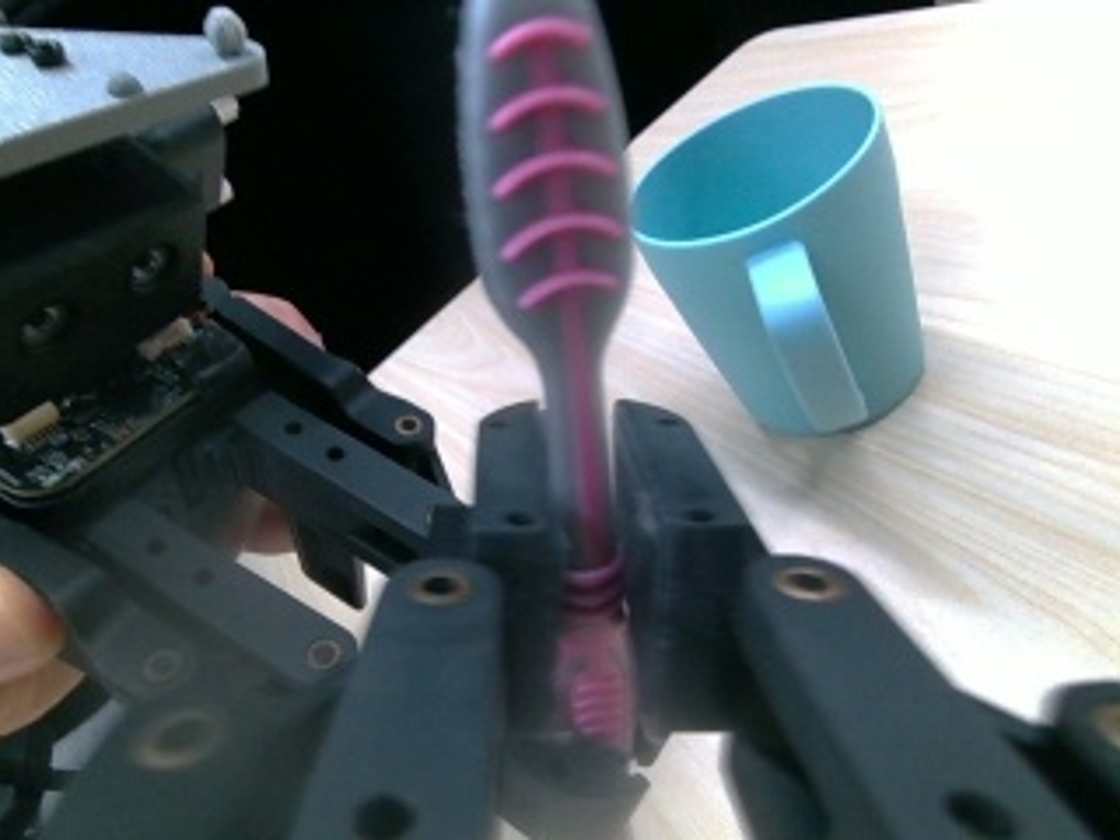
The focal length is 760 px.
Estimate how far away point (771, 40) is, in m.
0.575
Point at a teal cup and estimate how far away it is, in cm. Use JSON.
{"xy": [827, 334], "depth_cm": 21.0}
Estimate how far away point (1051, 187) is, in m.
0.311
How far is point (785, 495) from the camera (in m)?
0.277
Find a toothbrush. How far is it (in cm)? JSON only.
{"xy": [544, 134], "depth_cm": 7.4}
